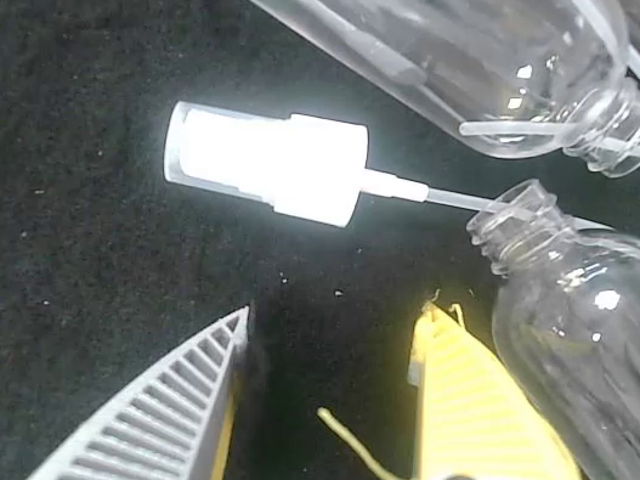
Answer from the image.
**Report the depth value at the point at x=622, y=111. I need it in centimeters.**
about 12.6 centimeters

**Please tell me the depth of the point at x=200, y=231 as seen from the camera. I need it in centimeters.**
about 14.5 centimeters

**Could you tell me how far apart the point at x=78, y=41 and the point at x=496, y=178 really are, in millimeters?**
about 119 millimeters

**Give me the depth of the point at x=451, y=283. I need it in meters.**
about 0.153 meters

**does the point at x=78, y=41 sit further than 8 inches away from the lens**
no

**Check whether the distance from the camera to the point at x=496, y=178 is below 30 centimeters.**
yes

